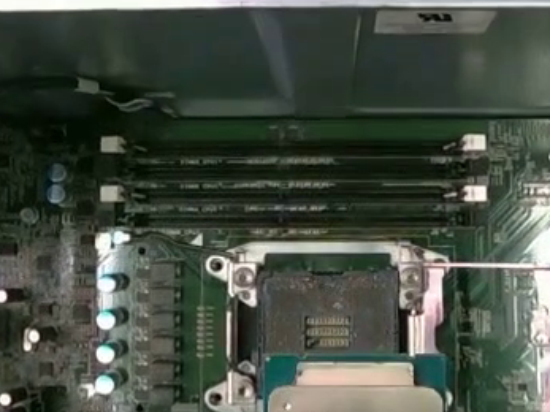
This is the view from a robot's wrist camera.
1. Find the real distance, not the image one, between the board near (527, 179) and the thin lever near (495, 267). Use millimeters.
40 mm
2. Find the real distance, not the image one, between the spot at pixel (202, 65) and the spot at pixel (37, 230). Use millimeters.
121 mm
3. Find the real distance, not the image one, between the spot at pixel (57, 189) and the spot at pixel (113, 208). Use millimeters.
30 mm
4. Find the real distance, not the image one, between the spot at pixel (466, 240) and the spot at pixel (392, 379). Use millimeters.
122 mm
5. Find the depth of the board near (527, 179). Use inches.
10 in
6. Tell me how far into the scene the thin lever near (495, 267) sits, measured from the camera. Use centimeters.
26 cm
